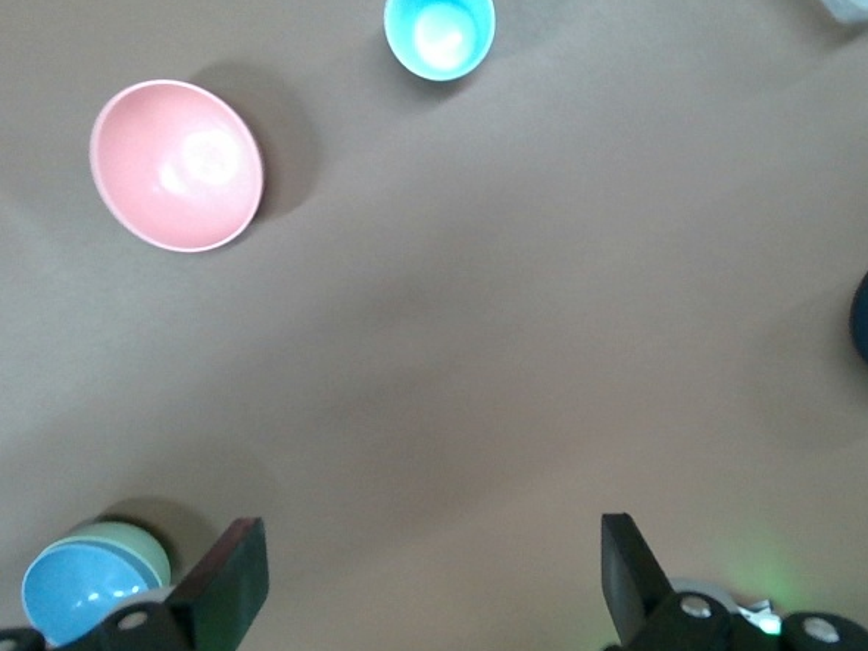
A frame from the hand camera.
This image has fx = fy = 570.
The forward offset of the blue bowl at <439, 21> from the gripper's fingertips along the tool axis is 0.332 m.
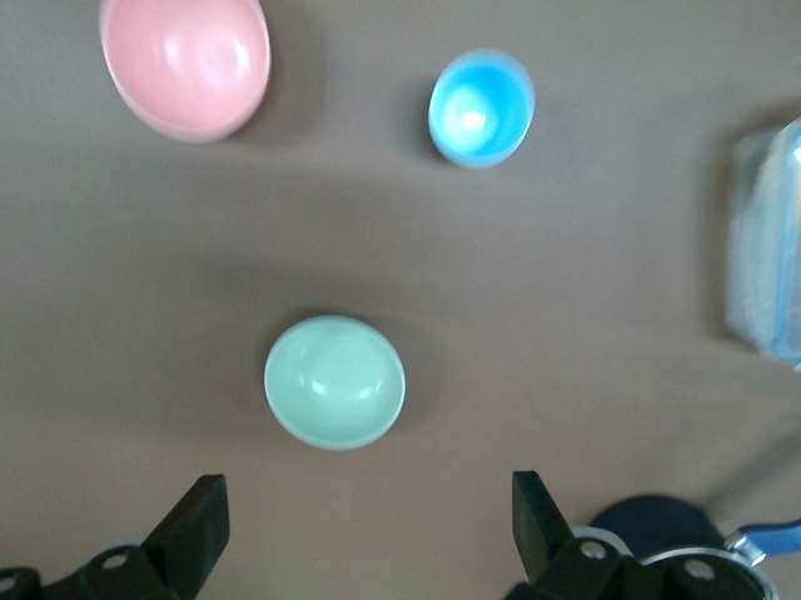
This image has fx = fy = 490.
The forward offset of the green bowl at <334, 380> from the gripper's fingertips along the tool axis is 0.345 m.
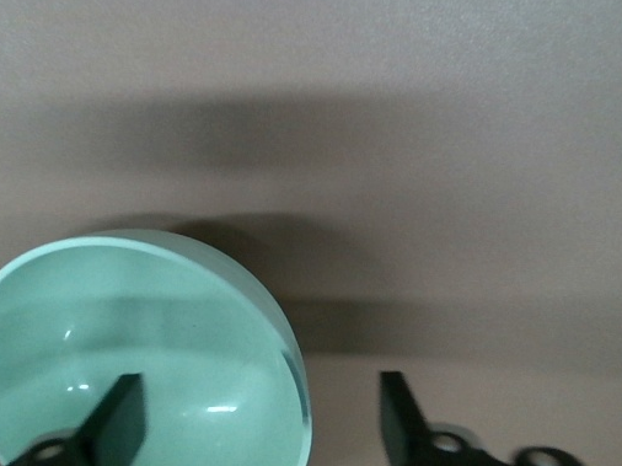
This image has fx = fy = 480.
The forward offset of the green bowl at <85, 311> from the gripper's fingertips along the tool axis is 0.051 m.
